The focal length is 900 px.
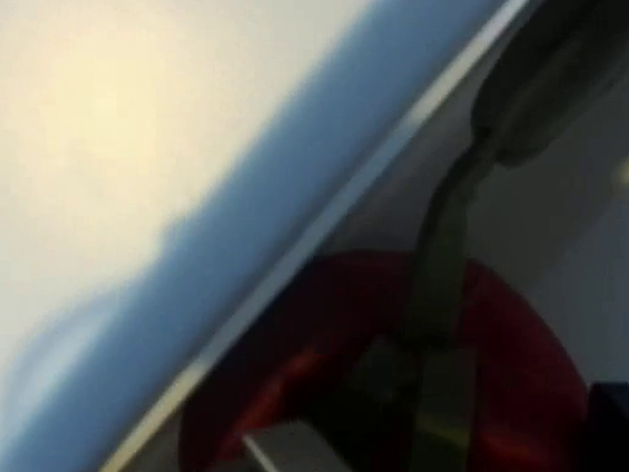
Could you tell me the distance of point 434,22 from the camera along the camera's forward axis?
213mm

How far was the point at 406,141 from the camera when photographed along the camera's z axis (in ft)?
0.70

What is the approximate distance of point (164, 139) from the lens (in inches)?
8.54

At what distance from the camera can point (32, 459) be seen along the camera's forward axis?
225mm

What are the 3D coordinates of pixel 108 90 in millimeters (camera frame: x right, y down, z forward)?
(-49, -34, 216)

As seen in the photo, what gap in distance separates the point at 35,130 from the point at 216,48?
0.05m

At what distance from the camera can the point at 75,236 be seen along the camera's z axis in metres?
0.22

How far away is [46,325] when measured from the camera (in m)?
0.22

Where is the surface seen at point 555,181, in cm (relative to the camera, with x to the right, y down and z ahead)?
(5.5, -1.2, 21.0)

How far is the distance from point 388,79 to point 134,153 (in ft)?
0.21

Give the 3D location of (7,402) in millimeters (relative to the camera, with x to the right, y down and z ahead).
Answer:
(-78, 42, 224)

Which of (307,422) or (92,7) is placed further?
(92,7)

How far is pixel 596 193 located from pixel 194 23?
0.10m

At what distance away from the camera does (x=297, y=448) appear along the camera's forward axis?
129 mm

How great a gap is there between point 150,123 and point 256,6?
0.04 metres

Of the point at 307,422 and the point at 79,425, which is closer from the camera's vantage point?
the point at 307,422

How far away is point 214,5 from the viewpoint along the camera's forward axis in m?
0.21

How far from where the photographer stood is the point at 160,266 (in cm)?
22.0

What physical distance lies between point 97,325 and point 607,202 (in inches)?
4.93

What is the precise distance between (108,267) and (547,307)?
0.11 metres
